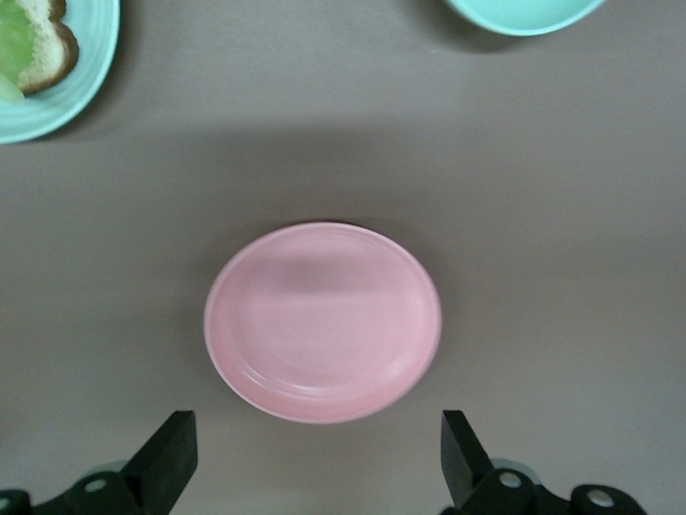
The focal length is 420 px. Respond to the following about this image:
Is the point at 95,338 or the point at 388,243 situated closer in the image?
the point at 388,243

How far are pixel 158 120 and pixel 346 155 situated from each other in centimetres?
13.9

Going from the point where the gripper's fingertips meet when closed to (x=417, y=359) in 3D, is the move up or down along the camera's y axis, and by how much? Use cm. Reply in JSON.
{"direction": "down", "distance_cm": 2.6}

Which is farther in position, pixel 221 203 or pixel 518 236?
pixel 518 236

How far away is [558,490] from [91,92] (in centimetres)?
61.5

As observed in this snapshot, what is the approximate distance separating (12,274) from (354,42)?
0.32 m

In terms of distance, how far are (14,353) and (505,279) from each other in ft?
1.44

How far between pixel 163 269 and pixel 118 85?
142mm

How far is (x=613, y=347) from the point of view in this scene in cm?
41.6

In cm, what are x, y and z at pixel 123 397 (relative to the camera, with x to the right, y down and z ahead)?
(-21.1, 12.8, 39.0)

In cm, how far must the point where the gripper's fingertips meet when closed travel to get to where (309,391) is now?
24.1

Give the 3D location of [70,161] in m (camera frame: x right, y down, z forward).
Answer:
(-0.204, -0.074, 0.304)

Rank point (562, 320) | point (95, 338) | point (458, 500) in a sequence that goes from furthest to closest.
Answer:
point (562, 320) → point (95, 338) → point (458, 500)

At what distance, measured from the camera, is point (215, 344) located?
13.89 inches

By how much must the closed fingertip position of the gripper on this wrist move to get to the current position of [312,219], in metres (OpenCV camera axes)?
(-0.017, -0.097, 0.173)

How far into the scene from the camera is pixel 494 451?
0.46m

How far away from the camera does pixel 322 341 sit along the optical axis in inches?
14.99

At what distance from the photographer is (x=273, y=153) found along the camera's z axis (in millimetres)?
314

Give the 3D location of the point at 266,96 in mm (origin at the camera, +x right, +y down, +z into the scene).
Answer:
(-58, -119, 298)

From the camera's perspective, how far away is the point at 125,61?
282 millimetres

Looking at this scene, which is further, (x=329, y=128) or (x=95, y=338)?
(x=95, y=338)

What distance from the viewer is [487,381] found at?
41.9cm

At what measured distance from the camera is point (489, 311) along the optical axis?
387 mm

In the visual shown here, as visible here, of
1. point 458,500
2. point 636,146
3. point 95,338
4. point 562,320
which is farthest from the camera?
point 562,320

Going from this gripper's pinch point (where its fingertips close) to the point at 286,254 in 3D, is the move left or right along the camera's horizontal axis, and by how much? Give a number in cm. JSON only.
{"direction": "left", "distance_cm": 3.9}

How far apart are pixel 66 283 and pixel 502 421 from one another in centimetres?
43.8

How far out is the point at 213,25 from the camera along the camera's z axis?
27.8 cm
